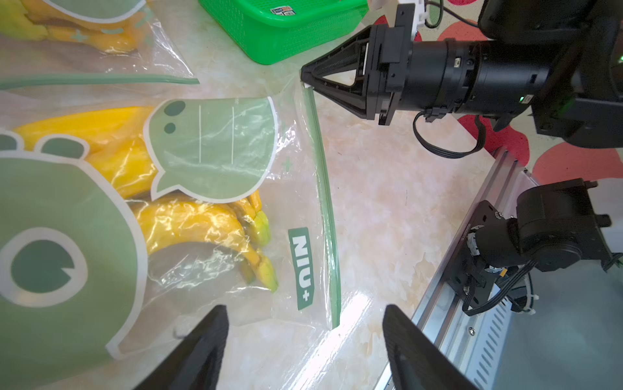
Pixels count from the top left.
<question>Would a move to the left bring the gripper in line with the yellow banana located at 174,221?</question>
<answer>Yes.</answer>
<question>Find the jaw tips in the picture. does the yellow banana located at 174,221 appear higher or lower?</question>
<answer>Higher.</answer>
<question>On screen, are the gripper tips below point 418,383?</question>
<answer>No.</answer>
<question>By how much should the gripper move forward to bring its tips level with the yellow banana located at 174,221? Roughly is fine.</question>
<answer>3 in.</answer>
